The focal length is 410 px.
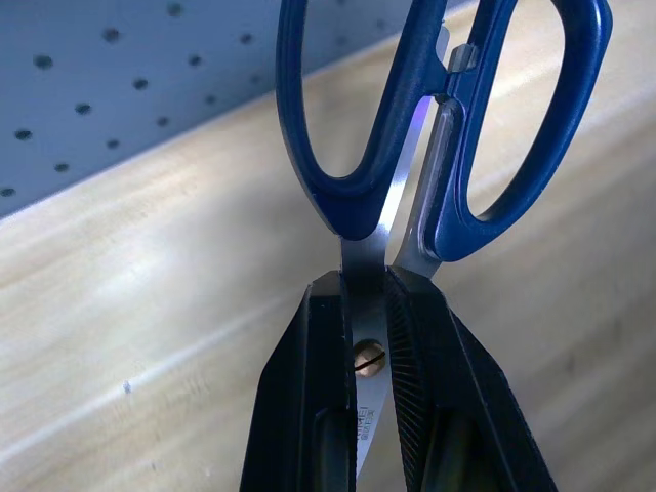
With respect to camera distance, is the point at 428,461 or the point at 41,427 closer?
the point at 428,461

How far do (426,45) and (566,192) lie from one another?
153 mm

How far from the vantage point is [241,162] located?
0.684 feet

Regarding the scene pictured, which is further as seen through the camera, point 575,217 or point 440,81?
point 575,217

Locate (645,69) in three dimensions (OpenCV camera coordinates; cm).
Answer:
(18.8, -10.5, 23.4)

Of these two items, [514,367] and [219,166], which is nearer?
[514,367]

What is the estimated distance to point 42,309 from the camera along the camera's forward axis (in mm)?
182

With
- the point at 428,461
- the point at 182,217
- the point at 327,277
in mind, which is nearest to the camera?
the point at 428,461

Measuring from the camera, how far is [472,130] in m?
0.099

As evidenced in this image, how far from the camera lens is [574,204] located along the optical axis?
20.5 centimetres

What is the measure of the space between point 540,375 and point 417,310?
5.29 inches

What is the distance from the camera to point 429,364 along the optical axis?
0.065 m

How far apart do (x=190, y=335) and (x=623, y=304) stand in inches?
7.91

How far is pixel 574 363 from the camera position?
178mm

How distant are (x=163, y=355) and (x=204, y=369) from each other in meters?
0.019

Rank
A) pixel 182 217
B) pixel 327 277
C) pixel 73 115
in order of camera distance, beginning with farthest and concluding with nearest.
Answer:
pixel 182 217
pixel 73 115
pixel 327 277

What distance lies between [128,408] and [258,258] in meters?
0.084

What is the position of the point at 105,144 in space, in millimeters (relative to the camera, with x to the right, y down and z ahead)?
(-104, -49, 190)

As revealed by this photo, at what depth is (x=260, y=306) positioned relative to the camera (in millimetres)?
184

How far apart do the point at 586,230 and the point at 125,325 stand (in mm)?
226

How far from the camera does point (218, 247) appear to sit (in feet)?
0.634

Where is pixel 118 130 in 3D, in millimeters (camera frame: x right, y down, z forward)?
(-96, -54, 187)

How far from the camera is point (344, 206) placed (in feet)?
0.323
